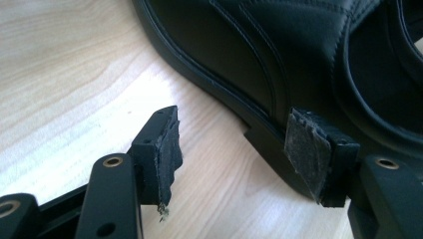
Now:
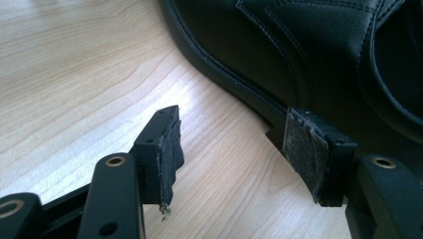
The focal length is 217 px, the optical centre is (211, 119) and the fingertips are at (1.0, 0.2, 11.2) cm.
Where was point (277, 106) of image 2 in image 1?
[253, 107]
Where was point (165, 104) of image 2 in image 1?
[137, 105]
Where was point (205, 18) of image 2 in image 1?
[178, 14]
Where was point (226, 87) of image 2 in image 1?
[203, 86]
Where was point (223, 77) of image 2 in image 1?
[200, 76]
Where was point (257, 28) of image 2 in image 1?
[232, 26]
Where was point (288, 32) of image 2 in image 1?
[263, 32]
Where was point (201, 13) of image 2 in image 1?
[173, 8]
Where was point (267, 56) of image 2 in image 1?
[243, 56]
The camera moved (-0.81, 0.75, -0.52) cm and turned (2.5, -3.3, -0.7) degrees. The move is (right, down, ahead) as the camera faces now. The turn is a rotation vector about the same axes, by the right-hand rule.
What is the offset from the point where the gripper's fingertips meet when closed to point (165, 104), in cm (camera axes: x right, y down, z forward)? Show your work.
Same point in image 1: (137, 105)
Lens distortion: small
Without the rotation = (137, 105) rotated by (-2.5, 3.3, 0.7) degrees = (151, 114)
Shift in x = 151 - 165 = -14 px
Pixels from centre = 151 - 211 = -60 px
Depth = (focal length · move right - pixels from centre · move ahead) / shift = (217 · (-0.81) - (-60) · (-0.52)) / (-14) = (-175.77 - 31.2) / (-14) = -206.97 / (-14) = 14.8 cm
Right of the camera = (x - centre x) · depth / focal length = (165 - 211) · 14.8 / 217 = -3.1 cm
Down from the camera = (y - centre y) · depth / focal length = (104 - 119) · 14.8 / 217 = -1.0 cm
From the fingertips = (right, down, depth) - fingertips = (-3.1, -1.0, 14.8) - (1.0, 0.2, 11.2) = (-4.1, -1.2, 3.6) cm
If I closed now, would that point be between the fingertips? no
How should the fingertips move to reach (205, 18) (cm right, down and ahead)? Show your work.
Same point in image 1: (178, 14)
Lens distortion: small
Without the rotation = (178, 14) rotated by (-2.5, 3.3, 0.7) degrees = (192, 26)
Shift in x = 192 - 205 = -13 px
Pixels from centre = 192 - 211 = -19 px
Depth = (focal length · move right - pixels from centre · move ahead) / shift = (217 · (-0.81) - (-19) · (-0.52)) / (-13) = (-175.77 - 9.88) / (-13) = -185.65 / (-13) = 14.3 cm
Right of the camera = (x - centre x) · depth / focal length = (205 - 211) · 14.3 / 217 = -0.4 cm
Down from the camera = (y - centre y) · depth / focal length = (18 - 119) · 14.3 / 217 = -6.7 cm
From the fingertips = (right, down, depth) - fingertips = (-0.4, -6.7, 14.3) - (1.0, 0.2, 11.2) = (-1.4, -6.9, 3.1) cm
If I closed now, would that point be between the fingertips? no
